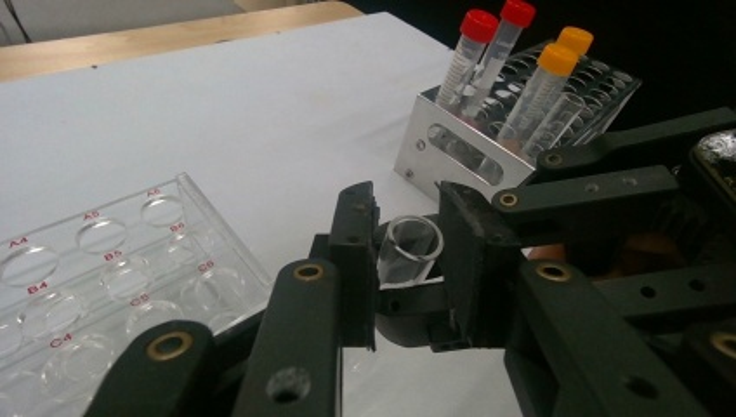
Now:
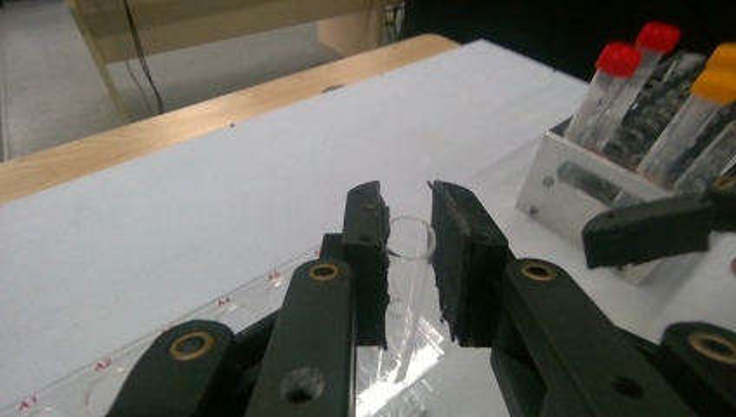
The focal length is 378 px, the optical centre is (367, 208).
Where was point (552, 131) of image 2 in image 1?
[423, 94]
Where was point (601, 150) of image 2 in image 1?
[466, 116]
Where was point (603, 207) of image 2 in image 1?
[469, 171]
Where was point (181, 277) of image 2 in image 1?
[2, 229]
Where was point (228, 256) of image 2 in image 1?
[70, 208]
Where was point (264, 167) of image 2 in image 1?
[129, 115]
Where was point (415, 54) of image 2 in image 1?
[319, 18]
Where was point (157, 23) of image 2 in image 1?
out of view
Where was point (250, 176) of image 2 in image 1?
[111, 123]
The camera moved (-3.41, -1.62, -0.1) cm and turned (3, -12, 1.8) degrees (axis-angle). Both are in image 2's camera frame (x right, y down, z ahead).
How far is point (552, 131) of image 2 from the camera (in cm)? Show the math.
Same point in image 1: (423, 94)
Lens distortion: small
Corrected for the turn = (423, 94) rotated by (-3, 12, -1.8) degrees = (503, 107)
Disparity in x = 503 - 552 = -49 px
Pixels from centre = 503 - 367 = 136 px
Depth = (focal length × move right - pixels from centre × move ahead) / disparity = (378 × (-3.41) - 136 × (-0.1)) / (-49) = (-1288.98 - (-13.6)) / (-49) = -1275.38 / (-49) = 26.0 cm
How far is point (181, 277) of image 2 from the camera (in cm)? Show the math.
Same point in image 1: (2, 229)
Lens distortion: small
Corrected for the turn = (2, 229) rotated by (-3, 12, -1.8) degrees = (131, 253)
Disparity in x = 131 - 181 = -50 px
Pixels from centre = 131 - 367 = -236 px
Depth = (focal length × move right - pixels from centre × move ahead) / disparity = (378 × (-3.41) - (-236) × (-0.1)) / (-50) = (-1288.98 - 23.6) / (-50) = -1312.58 / (-50) = 26.3 cm
